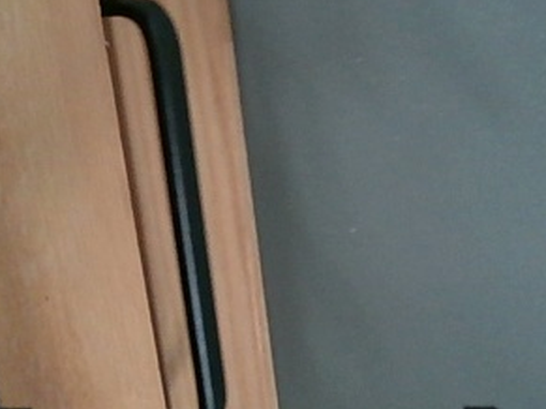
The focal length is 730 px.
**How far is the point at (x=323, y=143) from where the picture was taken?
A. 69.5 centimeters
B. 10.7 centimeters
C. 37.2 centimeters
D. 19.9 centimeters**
C. 37.2 centimeters

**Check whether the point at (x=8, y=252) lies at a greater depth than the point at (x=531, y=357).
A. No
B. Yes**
A. No

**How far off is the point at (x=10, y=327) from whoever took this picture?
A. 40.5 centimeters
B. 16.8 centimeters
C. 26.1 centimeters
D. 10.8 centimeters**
B. 16.8 centimeters

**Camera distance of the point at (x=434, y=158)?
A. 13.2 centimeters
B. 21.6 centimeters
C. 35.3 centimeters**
C. 35.3 centimeters

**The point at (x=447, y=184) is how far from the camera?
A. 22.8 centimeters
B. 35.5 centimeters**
B. 35.5 centimeters

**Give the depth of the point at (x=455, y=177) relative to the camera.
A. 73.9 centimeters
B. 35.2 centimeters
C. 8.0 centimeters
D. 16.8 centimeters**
B. 35.2 centimeters

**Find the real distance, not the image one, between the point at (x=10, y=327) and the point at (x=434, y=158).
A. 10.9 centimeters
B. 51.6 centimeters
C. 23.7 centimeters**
C. 23.7 centimeters

